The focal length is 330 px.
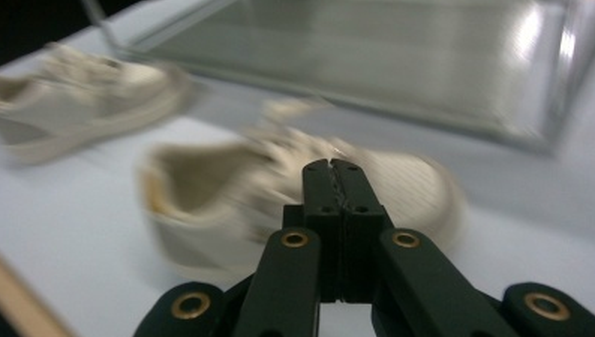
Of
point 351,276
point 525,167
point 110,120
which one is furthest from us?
point 110,120

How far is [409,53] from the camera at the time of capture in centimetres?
32.2

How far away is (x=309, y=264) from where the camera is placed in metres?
0.063

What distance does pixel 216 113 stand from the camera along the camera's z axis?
303 mm

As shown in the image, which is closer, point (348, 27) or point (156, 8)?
point (348, 27)

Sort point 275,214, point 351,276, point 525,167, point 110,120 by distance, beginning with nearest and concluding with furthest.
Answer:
1. point 351,276
2. point 275,214
3. point 525,167
4. point 110,120

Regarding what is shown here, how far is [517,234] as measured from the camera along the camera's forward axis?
17.4 centimetres

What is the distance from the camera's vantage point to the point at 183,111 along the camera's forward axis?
314mm

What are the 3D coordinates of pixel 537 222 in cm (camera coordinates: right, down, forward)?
(13.3, 3.0, 17.7)

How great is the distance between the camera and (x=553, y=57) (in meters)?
0.280

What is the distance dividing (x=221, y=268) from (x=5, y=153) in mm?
287

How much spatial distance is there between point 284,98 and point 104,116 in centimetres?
15.7

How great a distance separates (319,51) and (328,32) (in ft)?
0.152

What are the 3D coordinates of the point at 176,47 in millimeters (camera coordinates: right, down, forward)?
(-157, -157, 422)

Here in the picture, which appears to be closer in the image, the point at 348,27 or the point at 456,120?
the point at 456,120

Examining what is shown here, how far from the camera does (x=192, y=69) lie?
36.4cm

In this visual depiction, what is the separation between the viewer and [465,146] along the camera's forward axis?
0.225 meters

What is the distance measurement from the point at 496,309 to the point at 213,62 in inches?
14.76

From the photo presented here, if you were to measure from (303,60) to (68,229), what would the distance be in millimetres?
257

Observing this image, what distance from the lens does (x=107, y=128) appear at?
28.8 centimetres

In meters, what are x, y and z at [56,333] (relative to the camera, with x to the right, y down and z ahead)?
(-0.137, 0.094, 0.186)

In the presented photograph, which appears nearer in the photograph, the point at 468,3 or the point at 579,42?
the point at 579,42

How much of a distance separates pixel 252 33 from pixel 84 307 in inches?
13.60
